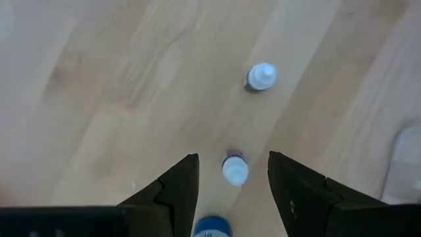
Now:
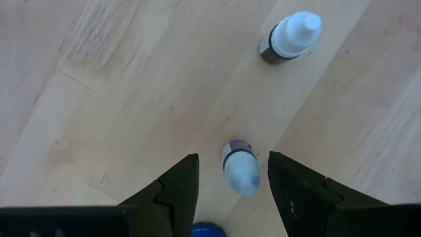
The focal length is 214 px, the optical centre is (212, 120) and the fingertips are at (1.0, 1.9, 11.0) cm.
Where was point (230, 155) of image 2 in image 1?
[226, 160]
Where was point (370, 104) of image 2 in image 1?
[328, 116]
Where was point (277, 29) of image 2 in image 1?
[250, 73]
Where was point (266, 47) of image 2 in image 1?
[246, 82]
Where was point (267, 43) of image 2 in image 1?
[246, 79]
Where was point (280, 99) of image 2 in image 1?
[260, 117]
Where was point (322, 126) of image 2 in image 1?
[294, 135]
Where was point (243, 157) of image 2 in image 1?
[236, 161]
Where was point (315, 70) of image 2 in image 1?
[283, 95]
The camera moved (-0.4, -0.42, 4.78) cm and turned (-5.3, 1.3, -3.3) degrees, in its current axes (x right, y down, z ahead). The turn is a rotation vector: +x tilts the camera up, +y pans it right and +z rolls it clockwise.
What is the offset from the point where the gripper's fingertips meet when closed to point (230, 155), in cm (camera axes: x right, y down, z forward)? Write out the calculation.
In image 1: (226, 160)
Lens distortion: small
With the camera's turn undone = (226, 160) rotated by (5.3, -1.3, 3.3) degrees = (219, 140)
Disparity in y = 140 − 155 = -15 px
Pixels from centre = 140 − 120 = 20 px
Depth = (focal length × move down − pixels from centre × move ahead) ÷ disparity = (214 × (-0.42) − 20 × 4.78) ÷ (-15) = (-89.88 − 95.6) ÷ (-15) = -185.48 ÷ (-15) = 12.4 cm
Right of the camera = (x − centre x) × depth ÷ focal length = (230 − 212) × 12.4 ÷ 214 = 1.0 cm
Down from the camera = (y − centre y) × depth ÷ focal length = (155 − 120) × 12.4 ÷ 214 = 2.0 cm
Offset = (right, down, depth) − fingertips = (1.0, 2.0, 12.4) − (1.0, 1.9, 11.0) = (0.0, 0.1, 1.4) cm
Between the fingers? maybe
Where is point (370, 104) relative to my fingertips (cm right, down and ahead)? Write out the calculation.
In image 1: (328, 116)
Lens distortion: small
With the camera's turn undone = (328, 116) rotated by (5.3, -1.3, 3.3) degrees = (323, 103)
Disparity in x = 323 − 370 = -47 px
Pixels from centre = 323 − 212 = 111 px
Depth = (focal length × move right − pixels from centre × move ahead) ÷ disparity = (214 × (-0.4) − 111 × 4.78) ÷ (-47) = (-85.6 − 530.58) ÷ (-47) = -616.18 ÷ (-47) = 13.1 cm
Right of the camera = (x − centre x) × depth ÷ focal length = (370 − 212) × 13.1 ÷ 214 = 9.7 cm
Down from the camera = (y − centre y) × depth ÷ focal length = (104 − 120) × 13.1 ÷ 214 = -1.0 cm
Offset = (right, down, depth) − fingertips = (9.7, -1.0, 13.1) − (1.0, 1.9, 11.0) = (8.7, -2.9, 2.1) cm
Between the fingers? no
